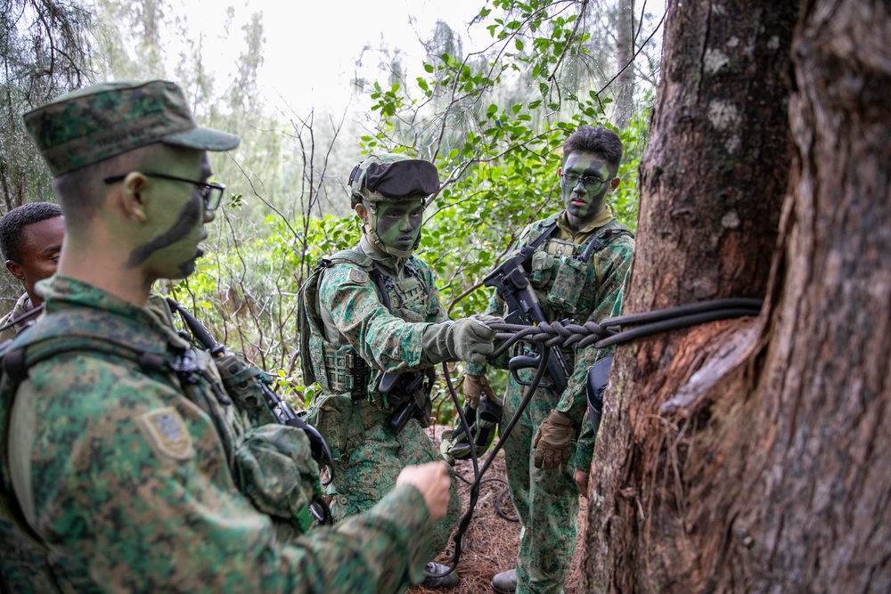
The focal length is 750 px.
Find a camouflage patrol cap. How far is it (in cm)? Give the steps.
Pixel: (117, 123)
Edge pixels: (28, 130), (238, 137)
Size in the image = sqrt((238 - 28)**2 + (137 - 130)**2) = 210 px
Physical size ~ 25.2 cm
Distance = focal length * physical size / size in the image = 750 * 25.2 / 210 = 90.0 cm
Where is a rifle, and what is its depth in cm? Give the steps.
Pixel: (262, 387)
Edge pixels: (167, 300), (333, 462)
Size in the image = sqrt((333 - 167)**2 + (462 - 300)**2) = 232 px
Physical size ~ 36.1 cm
Distance = focal length * physical size / size in the image = 750 * 36.1 / 232 = 116.7 cm
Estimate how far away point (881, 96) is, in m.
0.726
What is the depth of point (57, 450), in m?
0.802
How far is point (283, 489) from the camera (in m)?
0.960
